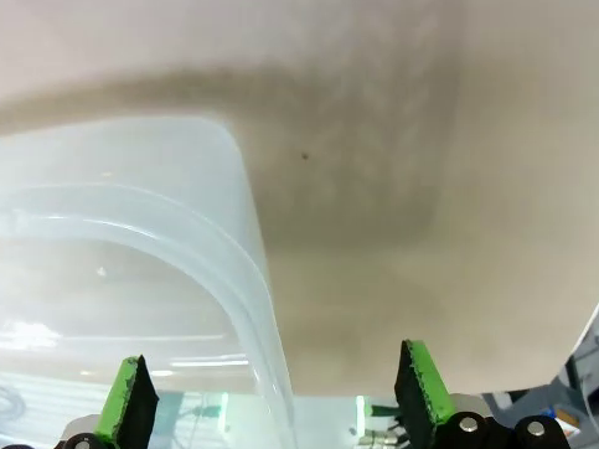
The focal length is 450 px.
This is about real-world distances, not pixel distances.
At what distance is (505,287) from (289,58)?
161mm

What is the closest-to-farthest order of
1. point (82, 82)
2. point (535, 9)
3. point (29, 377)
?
point (535, 9) → point (82, 82) → point (29, 377)

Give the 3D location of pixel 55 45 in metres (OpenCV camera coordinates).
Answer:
(-0.097, -0.075, 0.154)

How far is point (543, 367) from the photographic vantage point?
0.877ft

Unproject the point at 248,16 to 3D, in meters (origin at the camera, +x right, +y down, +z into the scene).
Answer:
(-0.017, -0.075, 0.151)

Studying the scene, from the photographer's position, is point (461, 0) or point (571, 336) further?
point (571, 336)

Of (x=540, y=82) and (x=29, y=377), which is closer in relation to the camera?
(x=540, y=82)

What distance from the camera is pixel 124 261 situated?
0.721 ft

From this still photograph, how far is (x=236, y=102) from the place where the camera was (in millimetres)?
171

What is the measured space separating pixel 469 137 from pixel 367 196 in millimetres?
51

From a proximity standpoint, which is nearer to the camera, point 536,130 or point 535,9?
point 535,9

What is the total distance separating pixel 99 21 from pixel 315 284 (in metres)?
0.158

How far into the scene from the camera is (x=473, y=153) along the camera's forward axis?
0.180m

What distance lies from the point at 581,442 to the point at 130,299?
2.487 metres

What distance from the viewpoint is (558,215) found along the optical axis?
0.644 feet

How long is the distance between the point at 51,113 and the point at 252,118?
0.089 meters

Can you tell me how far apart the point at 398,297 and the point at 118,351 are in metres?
0.177

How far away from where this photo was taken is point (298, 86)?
167mm

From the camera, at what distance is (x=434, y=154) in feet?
0.595

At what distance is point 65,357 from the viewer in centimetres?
27.5

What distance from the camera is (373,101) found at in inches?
6.66

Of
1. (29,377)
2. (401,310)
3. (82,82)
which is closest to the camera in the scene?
(82,82)

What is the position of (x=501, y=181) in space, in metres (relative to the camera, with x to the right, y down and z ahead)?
(0.090, -0.020, 0.187)
